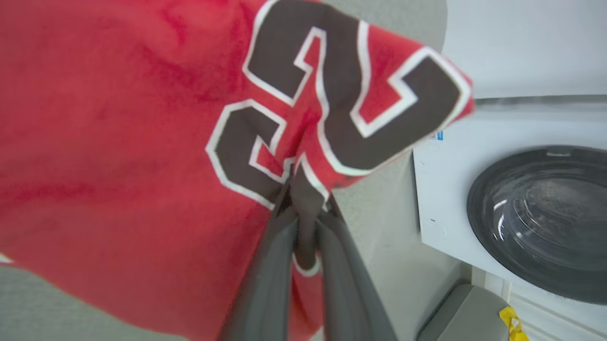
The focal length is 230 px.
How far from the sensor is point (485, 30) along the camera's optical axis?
1.729 ft

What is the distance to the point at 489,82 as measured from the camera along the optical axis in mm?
676

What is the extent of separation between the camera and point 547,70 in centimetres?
54.9

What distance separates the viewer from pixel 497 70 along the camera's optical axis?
62.2 cm

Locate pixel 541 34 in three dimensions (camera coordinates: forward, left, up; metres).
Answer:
(0.476, -0.525, 0.292)

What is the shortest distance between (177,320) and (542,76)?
0.880 metres

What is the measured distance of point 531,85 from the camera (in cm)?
61.3

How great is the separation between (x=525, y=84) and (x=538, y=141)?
23.4 centimetres

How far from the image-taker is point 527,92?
2.106 feet

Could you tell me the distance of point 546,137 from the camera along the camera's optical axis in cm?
48.5

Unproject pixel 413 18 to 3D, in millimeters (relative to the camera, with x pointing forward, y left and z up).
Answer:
(234, -115, 154)

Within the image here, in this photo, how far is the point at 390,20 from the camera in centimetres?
21.2
